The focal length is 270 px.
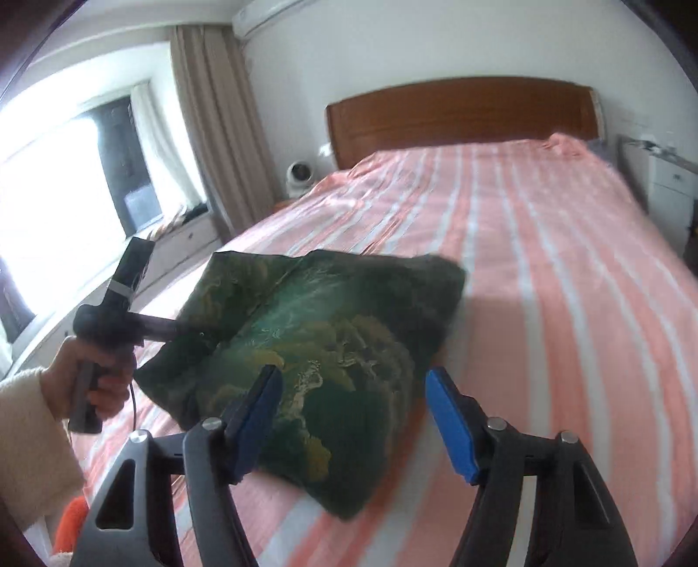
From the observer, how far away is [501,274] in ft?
1.451

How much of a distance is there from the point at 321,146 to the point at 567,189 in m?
1.774

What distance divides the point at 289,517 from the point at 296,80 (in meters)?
2.480

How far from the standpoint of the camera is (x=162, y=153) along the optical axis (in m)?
1.698

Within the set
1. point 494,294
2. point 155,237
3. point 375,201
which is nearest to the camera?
point 494,294

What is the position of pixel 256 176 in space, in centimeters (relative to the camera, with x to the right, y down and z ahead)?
(-82.5, -110.8, 207.9)

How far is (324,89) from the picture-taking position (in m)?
1.589

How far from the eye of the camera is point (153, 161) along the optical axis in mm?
1724

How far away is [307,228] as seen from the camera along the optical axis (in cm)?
86.9

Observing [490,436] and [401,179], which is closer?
[490,436]

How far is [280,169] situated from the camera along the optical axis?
2.198 meters

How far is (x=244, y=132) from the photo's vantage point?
6.181 ft

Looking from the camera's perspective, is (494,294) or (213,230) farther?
(213,230)

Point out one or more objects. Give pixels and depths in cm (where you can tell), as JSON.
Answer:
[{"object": "pink striped bed", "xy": [545, 271], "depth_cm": 41.6}, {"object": "small white fan", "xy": [299, 175], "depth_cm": 194.9}, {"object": "white nightstand", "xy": [668, 192]}, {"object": "wooden headboard", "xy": [458, 114], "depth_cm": 122.8}]

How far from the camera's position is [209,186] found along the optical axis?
180.3 cm

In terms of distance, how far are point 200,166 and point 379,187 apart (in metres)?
1.529

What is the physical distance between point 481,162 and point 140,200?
9.215 feet

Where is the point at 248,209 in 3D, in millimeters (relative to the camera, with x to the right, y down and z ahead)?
(-865, -796, 2070)
